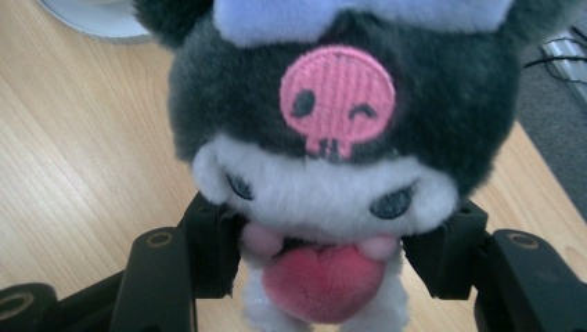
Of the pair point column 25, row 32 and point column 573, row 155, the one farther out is point column 573, row 155.
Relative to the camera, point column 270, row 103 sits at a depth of 6.0 cm.
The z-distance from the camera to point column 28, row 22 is 26.6 cm.
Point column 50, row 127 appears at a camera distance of 26.8 cm.
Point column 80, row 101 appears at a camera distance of 26.9 cm.
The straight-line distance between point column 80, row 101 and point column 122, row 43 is 6.4 cm.
